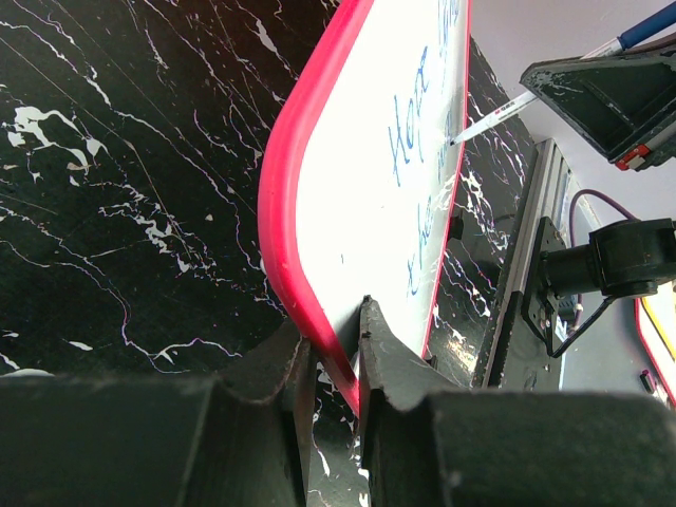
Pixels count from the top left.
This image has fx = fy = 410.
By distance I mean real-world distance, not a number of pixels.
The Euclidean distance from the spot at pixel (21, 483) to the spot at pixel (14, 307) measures 202 millimeters.
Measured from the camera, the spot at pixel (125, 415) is 32 millimeters away.
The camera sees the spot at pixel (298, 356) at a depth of 98 millimeters.
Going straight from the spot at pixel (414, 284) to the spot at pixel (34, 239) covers 203 millimeters.
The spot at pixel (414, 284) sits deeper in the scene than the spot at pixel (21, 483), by 223 millimeters.
